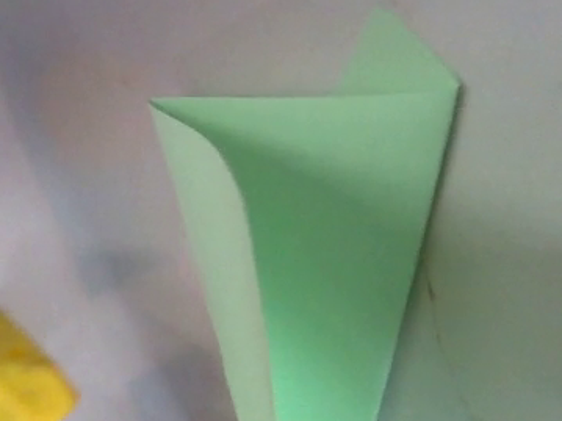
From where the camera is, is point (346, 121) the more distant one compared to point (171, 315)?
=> nope
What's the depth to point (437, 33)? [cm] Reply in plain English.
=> Point (437, 33) lies at roughly 8.9 centimetres from the camera.
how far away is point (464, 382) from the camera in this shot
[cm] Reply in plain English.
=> From the viewpoint of this photo, point (464, 382) is 11.1 centimetres away.
